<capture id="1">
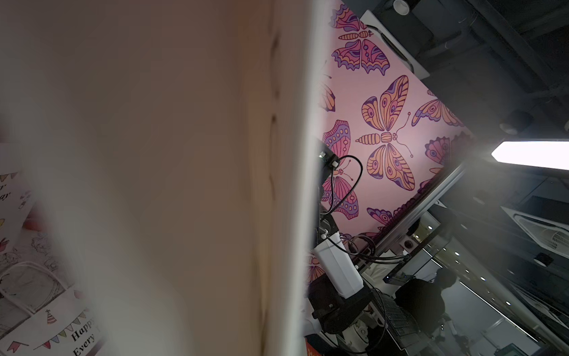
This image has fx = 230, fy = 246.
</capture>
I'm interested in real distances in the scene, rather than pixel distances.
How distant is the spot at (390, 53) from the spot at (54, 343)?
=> About 1007 mm.
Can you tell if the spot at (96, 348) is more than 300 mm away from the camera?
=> Yep.
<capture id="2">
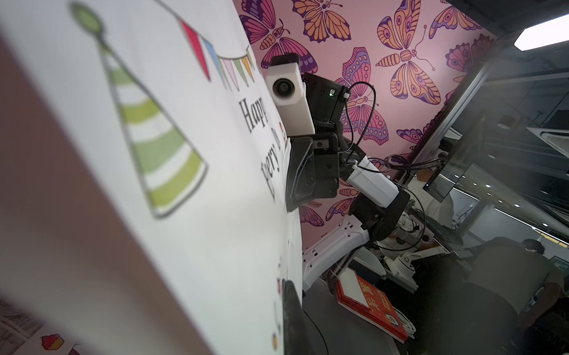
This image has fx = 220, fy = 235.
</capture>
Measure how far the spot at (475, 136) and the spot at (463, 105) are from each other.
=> About 149 mm.
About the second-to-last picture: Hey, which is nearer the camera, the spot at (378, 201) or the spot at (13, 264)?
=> The spot at (13, 264).
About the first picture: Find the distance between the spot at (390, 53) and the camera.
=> About 705 mm.
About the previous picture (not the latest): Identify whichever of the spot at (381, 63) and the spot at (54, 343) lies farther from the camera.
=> The spot at (381, 63).
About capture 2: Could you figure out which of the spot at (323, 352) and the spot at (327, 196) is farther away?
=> The spot at (323, 352).
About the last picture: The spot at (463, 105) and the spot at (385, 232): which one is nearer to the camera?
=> The spot at (385, 232).
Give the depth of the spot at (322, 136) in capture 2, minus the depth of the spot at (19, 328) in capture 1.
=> -84 mm.
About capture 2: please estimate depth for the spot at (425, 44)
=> About 672 mm.
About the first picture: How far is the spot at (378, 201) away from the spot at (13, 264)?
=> About 923 mm.
